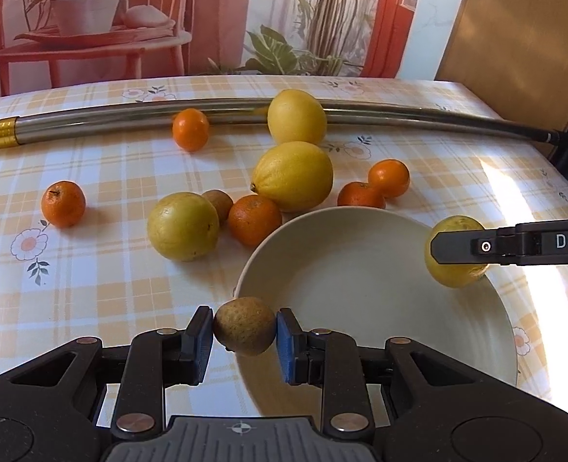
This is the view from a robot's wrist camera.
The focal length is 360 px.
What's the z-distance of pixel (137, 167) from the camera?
I'd estimate 11.7 inches.
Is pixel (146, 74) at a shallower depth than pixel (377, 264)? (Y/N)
N.
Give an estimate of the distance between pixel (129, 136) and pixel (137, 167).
The distance is about 2.0 inches.
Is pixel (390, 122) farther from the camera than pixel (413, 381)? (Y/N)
Y.
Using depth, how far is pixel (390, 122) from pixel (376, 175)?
Around 5.4 inches, point to point.
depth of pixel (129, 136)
Maybe 12.8 inches.
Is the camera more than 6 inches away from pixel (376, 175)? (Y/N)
Y.
